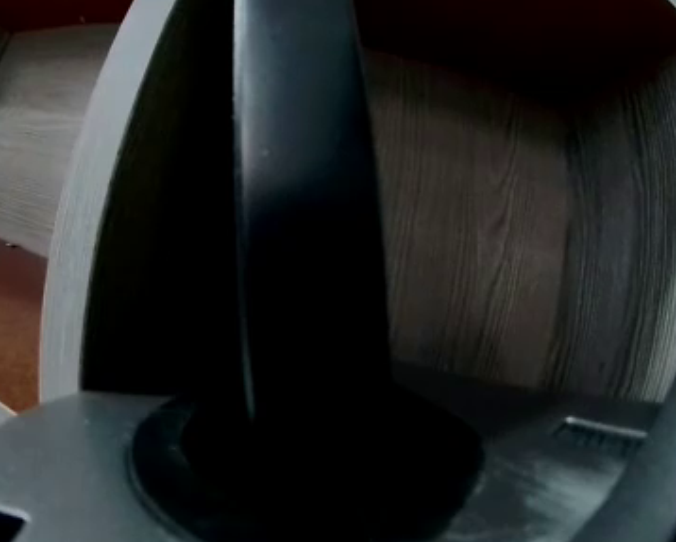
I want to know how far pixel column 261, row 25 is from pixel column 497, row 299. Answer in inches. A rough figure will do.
8 in
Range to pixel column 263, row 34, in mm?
52 mm
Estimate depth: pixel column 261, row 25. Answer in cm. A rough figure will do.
5 cm
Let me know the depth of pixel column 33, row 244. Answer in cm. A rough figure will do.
15 cm
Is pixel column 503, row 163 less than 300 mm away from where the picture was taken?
Yes
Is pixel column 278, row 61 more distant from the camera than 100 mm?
No
